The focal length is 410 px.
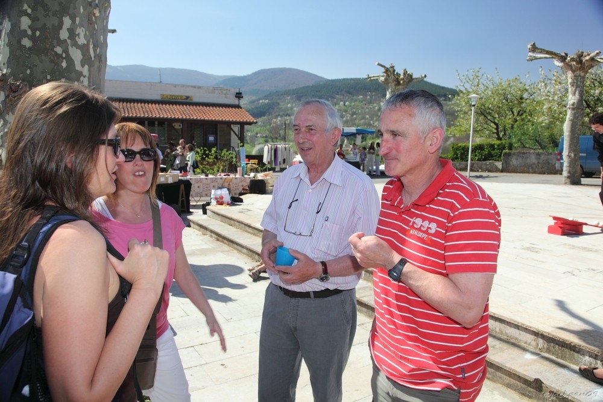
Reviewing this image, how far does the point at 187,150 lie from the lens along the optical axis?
14914 mm

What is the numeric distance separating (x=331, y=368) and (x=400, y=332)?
63 cm

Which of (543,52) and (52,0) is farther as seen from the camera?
(543,52)

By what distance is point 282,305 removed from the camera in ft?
7.43

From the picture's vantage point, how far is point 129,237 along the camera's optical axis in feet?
7.00

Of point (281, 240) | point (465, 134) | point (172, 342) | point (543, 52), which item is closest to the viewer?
point (172, 342)

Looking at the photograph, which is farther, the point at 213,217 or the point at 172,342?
the point at 213,217

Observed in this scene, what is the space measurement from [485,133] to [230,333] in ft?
108

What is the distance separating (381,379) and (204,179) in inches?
440

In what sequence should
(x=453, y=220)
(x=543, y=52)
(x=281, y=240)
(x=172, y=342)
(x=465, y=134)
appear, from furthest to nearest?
(x=465, y=134) > (x=543, y=52) > (x=281, y=240) > (x=172, y=342) > (x=453, y=220)

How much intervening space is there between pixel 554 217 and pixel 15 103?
23.3 feet

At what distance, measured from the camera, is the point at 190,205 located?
11.5m

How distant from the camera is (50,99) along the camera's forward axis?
114 centimetres

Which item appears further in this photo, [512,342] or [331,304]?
[512,342]

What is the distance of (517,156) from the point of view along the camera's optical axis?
22.2 meters

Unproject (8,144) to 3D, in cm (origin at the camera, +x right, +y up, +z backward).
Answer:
(-84, 16, -116)

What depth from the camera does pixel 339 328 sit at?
219 cm

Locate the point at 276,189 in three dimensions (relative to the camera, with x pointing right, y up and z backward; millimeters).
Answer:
(-162, 74, -2623)

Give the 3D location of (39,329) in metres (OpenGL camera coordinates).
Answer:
(-0.67, -0.33, -1.03)

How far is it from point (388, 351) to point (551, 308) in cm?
262

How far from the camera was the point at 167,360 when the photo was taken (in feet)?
6.55

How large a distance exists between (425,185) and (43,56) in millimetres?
2101

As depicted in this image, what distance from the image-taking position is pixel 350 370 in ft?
10.9
